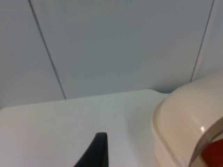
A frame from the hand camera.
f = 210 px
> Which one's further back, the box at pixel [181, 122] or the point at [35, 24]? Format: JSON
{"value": "point at [35, 24]"}
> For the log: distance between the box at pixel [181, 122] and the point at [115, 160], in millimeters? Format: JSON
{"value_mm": 218}
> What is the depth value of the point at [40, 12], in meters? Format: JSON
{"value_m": 0.453}
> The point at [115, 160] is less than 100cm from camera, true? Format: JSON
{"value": true}
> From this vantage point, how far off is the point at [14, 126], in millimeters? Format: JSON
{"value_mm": 611}
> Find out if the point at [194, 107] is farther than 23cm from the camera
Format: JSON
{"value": true}
